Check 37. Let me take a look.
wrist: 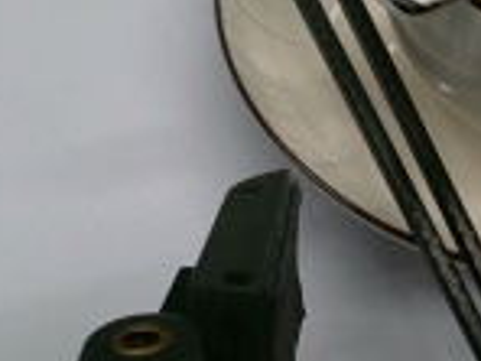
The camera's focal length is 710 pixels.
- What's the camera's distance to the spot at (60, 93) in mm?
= 223
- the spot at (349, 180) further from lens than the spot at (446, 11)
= yes
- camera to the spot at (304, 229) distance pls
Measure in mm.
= 194
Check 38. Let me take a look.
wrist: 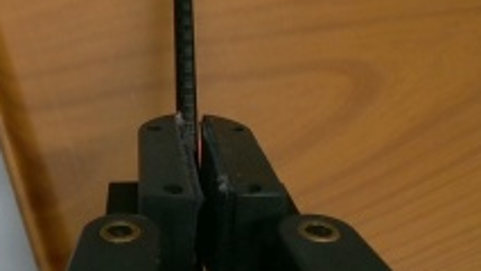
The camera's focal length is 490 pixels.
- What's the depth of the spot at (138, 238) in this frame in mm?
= 70
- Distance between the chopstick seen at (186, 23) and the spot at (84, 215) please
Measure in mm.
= 56
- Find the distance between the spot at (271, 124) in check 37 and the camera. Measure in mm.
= 179
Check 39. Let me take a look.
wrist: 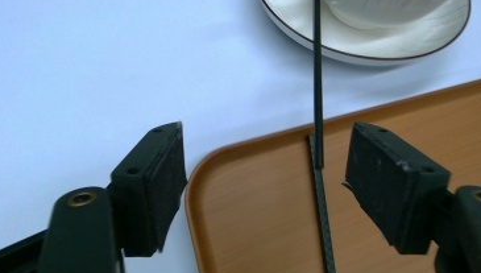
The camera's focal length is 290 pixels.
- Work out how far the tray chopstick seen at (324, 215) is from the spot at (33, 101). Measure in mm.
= 210
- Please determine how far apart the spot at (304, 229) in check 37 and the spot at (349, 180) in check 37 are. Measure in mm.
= 19
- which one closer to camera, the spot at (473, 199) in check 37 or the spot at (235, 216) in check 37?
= spot at (235, 216) in check 37
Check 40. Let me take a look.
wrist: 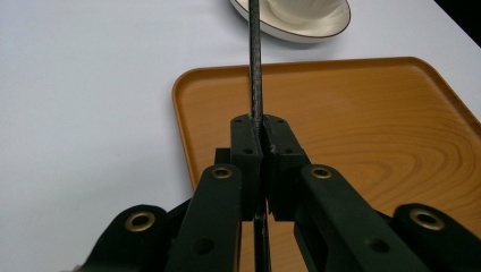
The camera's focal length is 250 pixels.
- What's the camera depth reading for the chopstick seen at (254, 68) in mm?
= 112
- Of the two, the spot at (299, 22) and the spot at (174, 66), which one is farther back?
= spot at (299, 22)
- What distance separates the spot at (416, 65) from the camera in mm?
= 366
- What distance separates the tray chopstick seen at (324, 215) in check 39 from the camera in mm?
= 172
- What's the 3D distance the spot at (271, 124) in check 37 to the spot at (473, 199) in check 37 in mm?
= 62
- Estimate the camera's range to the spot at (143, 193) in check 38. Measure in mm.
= 78
